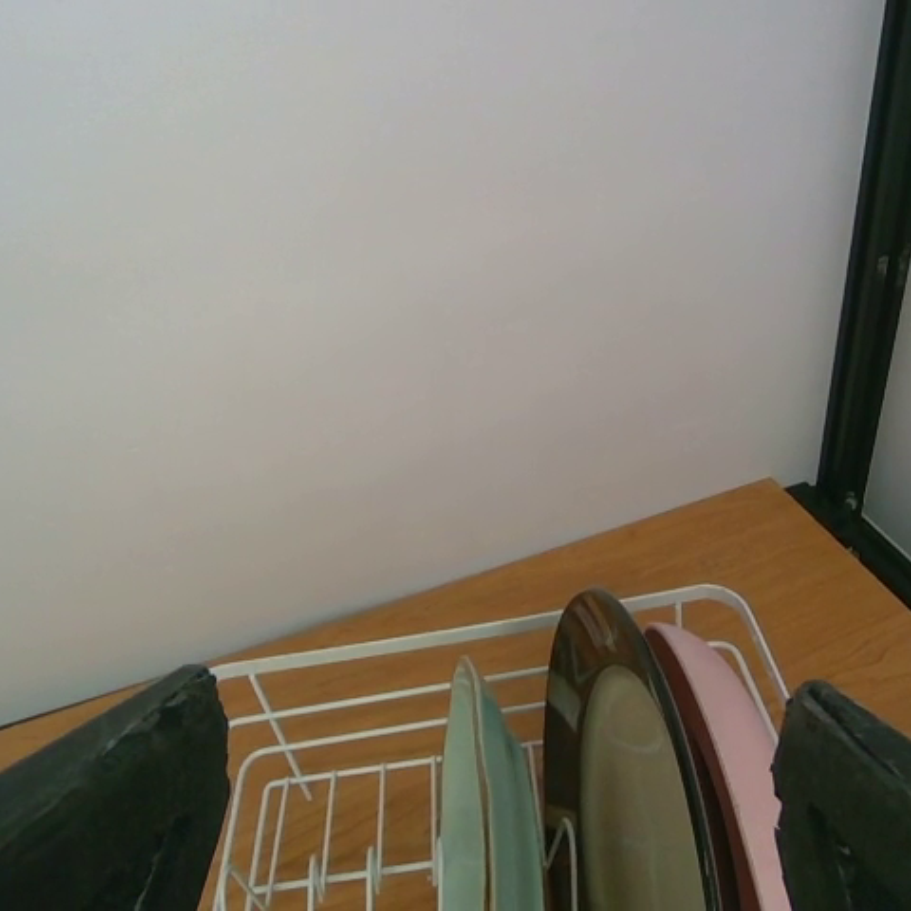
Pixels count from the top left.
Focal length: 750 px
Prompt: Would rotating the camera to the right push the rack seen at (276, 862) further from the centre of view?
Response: Yes

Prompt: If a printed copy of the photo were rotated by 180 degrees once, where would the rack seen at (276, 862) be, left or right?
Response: Right

